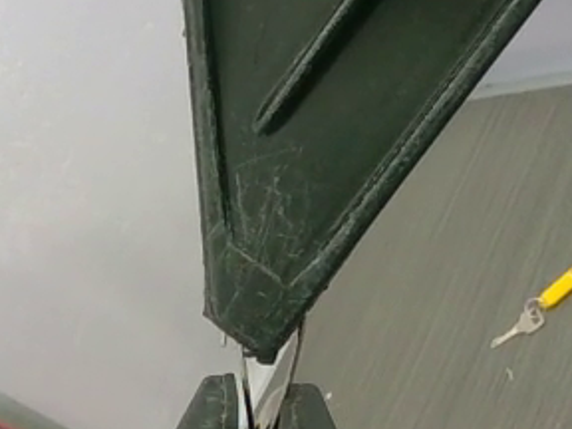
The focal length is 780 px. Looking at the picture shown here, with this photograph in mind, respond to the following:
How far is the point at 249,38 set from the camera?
0.435 feet

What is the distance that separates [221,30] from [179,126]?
73.4 cm

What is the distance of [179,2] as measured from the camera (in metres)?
0.858

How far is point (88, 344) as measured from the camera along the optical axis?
2.599 ft

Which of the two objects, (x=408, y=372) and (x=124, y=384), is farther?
(x=124, y=384)

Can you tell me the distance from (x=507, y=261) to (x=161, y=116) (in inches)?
15.16

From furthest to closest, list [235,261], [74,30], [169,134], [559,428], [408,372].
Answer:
1. [169,134]
2. [74,30]
3. [408,372]
4. [559,428]
5. [235,261]

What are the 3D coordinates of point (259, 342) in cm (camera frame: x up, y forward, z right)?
(-2.1, 12.5, -0.4)

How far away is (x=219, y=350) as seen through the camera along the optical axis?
0.881 m

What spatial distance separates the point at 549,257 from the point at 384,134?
62.4cm

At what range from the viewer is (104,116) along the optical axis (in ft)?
2.653

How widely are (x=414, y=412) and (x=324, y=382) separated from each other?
13.4cm

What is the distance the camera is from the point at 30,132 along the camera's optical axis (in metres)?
0.766

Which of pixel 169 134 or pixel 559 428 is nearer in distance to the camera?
pixel 559 428

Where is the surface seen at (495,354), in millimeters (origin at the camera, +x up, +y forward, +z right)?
(-124, 684, 185)

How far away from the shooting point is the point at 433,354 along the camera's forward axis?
0.735m

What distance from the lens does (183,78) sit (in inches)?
33.83

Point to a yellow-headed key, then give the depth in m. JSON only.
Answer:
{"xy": [547, 300], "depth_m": 0.677}
